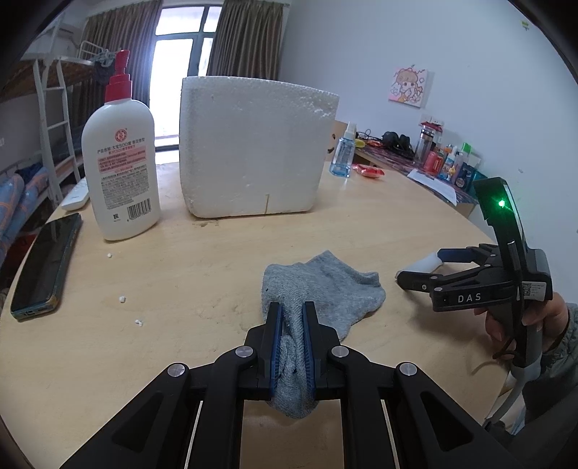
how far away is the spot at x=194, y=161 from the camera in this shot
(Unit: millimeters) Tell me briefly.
The spot at x=194, y=161 sits 195 mm from the camera.

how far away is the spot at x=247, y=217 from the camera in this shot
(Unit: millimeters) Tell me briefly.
The spot at x=247, y=217 sits 264 mm from the camera.

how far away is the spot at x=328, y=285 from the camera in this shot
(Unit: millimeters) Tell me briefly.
The spot at x=328, y=285 sits 156 mm from the camera.

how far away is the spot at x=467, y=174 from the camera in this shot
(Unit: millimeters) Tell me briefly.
The spot at x=467, y=174 sits 820 mm from the camera.

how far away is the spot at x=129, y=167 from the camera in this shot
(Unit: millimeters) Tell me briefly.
The spot at x=129, y=167 sits 158 mm from the camera.

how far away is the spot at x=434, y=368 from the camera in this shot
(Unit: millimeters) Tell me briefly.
The spot at x=434, y=368 sits 136 mm from the camera.

